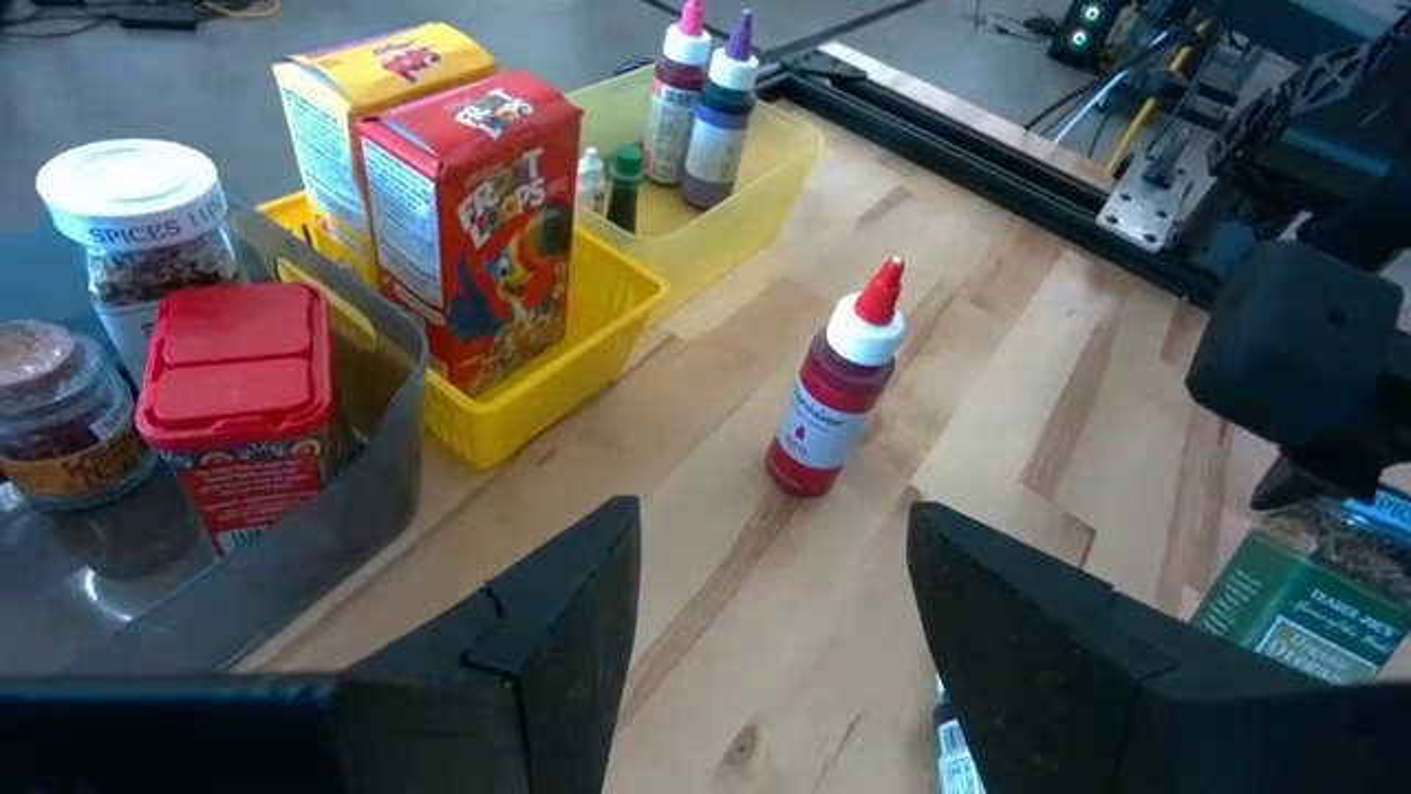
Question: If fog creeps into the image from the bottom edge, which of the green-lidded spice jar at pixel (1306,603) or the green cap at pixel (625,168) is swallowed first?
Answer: The green-lidded spice jar

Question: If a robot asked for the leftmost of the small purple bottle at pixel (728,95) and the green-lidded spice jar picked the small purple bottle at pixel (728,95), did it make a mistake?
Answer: No

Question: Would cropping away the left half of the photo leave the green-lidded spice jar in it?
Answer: Yes

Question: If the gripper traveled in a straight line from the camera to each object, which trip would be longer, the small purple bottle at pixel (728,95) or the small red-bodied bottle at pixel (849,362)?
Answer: The small purple bottle

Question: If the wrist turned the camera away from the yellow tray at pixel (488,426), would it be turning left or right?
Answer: Right

